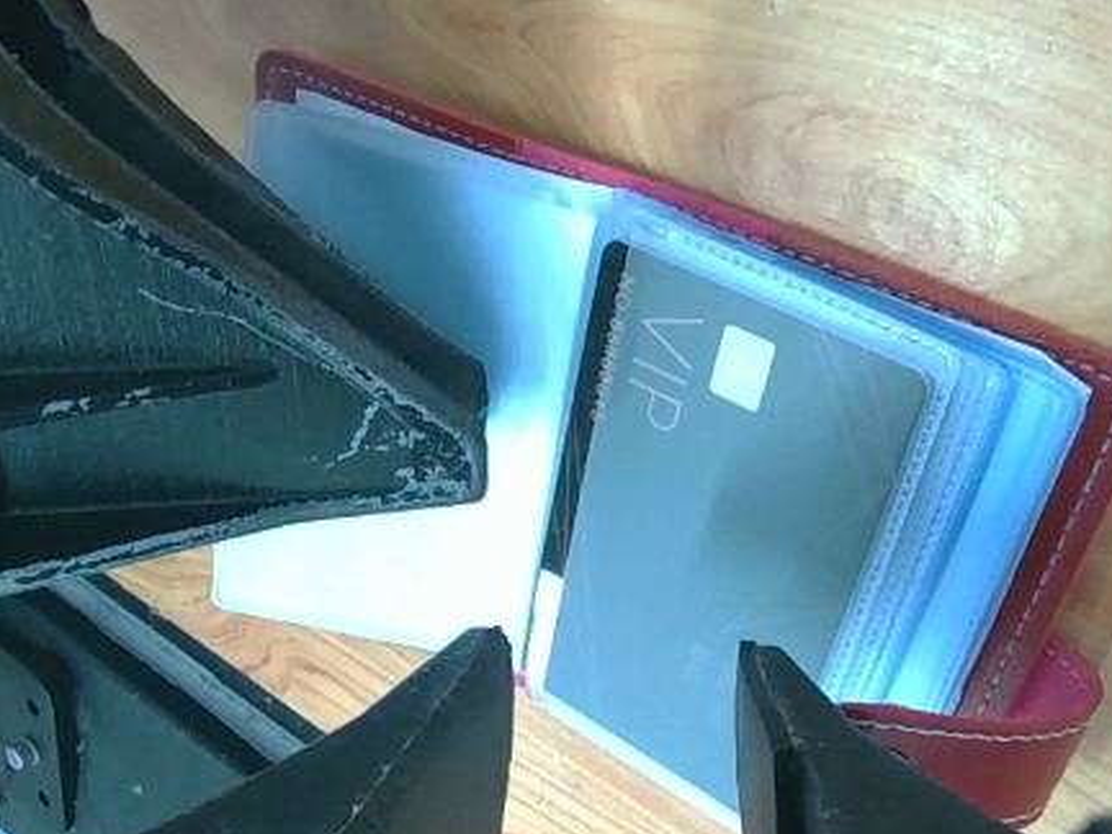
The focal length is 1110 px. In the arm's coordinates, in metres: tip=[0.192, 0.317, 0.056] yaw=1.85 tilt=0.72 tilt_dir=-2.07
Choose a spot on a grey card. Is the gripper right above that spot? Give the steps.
Grey card: pixel (752, 415)
Spot straight below the gripper: (731, 574)
Offset right in the picture: about 0.003 m
Offset up in the picture: about 0.026 m
Picture right, in the arm's axes = (cos(yaw), sin(yaw)) = (cos(1.85), sin(1.85)) = (-0.276, 0.961)
Picture up, in the arm's axes = (-sin(yaw), cos(yaw)) = (-0.961, -0.276)
Move = offset right * picture right + offset up * picture up = 0.003 * (-0.276, 0.961) + 0.026 * (-0.961, -0.276) = (-0.026, -0.004) m
Goal = tip + move = (0.192, 0.317) + (-0.026, -0.004) = (0.166, 0.313) m
Distance to move = sqrt((-0.026)^2 + (-0.004)^2) = 0.026 m
Lined up (within 0.02 m)? 0.026 >= 0.02, so no
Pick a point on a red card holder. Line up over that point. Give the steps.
Red card holder: pixel (997, 750)
Spot straight below the gripper: (731, 574)
Offset right in the picture: about 0.048 m
Offset up in the picture: about -0.006 m
Picture right, in the arm's axes = (cos(yaw), sin(yaw)) = (cos(1.85), sin(1.85)) = (-0.276, 0.961)
Picture up, in the arm's axes = (-sin(yaw), cos(yaw)) = (-0.961, -0.276)
Move = offset right * picture right + offset up * picture up = 0.048 * (-0.276, 0.961) + (-0.006) * (-0.961, -0.276) = (-0.007, 0.048) m
Goal = tip + move = (0.192, 0.317) + (-0.007, 0.048) = (0.185, 0.365) m
Distance to move = sqrt((-0.007)^2 + 0.048^2) = 0.049 m
Lined up already (within 0.02 m)? 0.049 >= 0.02, so no
